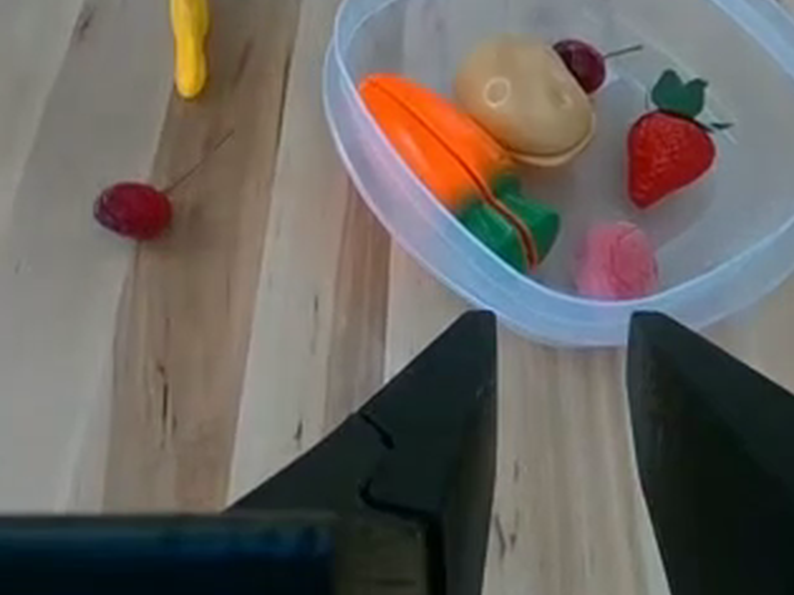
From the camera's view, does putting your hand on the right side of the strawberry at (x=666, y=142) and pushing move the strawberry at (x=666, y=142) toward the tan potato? yes
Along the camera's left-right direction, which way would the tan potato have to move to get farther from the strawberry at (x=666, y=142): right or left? left
